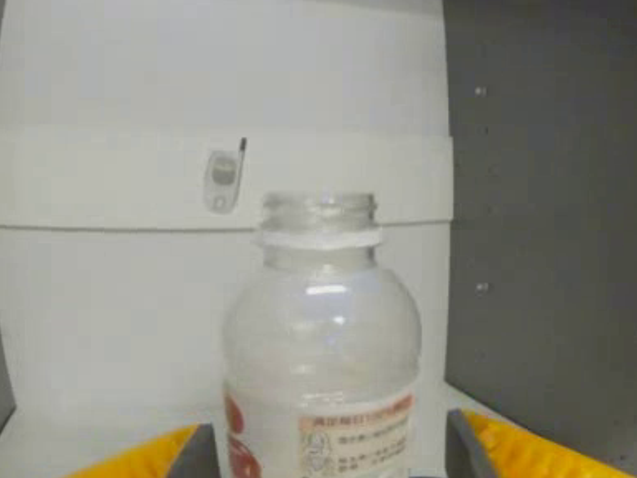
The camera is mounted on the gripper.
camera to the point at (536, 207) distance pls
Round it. around 0.33 metres
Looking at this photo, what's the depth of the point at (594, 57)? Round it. around 0.26 metres
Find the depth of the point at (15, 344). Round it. around 0.34 metres
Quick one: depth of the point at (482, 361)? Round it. around 0.40 metres
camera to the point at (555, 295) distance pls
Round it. around 0.32 metres
